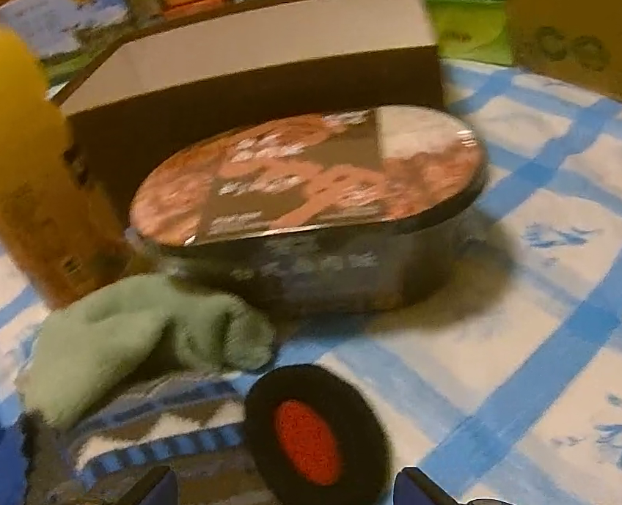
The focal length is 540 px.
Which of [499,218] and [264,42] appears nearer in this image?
[499,218]

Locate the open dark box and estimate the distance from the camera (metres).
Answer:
(258, 53), 0.608 metres

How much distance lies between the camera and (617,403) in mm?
250

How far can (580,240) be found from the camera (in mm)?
348

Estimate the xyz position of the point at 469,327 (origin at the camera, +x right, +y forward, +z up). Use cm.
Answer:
(9.3, 31.3, -4.2)

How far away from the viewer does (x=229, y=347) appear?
311 millimetres

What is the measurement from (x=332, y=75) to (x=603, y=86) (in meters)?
0.321

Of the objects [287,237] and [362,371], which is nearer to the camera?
[287,237]

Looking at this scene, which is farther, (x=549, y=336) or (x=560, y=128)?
(x=560, y=128)

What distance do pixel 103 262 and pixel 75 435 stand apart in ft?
0.546

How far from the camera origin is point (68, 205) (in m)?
0.344

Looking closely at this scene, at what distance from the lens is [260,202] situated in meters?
0.299

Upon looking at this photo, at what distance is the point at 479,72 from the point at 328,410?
17.77 inches

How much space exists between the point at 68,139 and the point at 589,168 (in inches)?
15.49

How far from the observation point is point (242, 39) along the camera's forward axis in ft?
1.964

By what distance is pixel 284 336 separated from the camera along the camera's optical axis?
0.336m

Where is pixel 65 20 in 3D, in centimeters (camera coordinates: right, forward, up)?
(-43.6, 87.8, 44.4)

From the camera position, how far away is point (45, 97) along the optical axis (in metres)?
0.324
